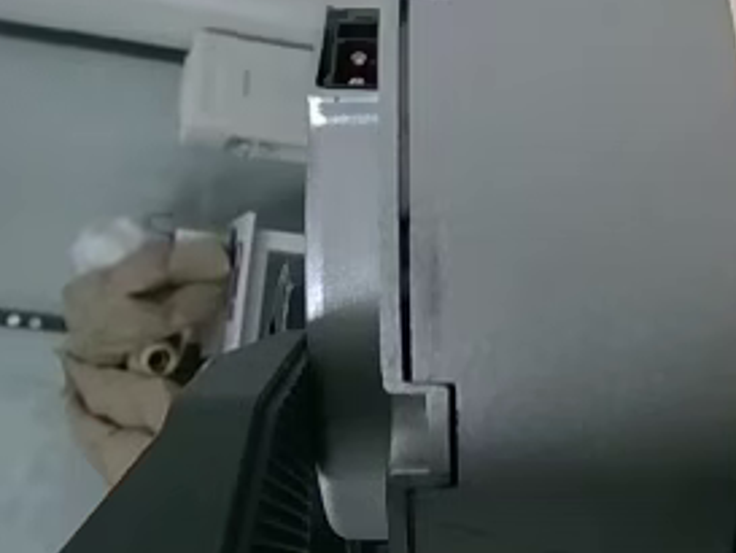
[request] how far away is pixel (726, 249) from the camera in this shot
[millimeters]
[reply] About 79 millimeters
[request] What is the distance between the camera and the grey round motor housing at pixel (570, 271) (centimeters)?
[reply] About 7.9 centimeters
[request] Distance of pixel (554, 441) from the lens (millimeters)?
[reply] About 79 millimeters
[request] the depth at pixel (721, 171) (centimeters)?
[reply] About 8.0 centimeters
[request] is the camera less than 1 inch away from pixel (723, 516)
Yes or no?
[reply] No
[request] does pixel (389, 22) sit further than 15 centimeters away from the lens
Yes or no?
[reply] No
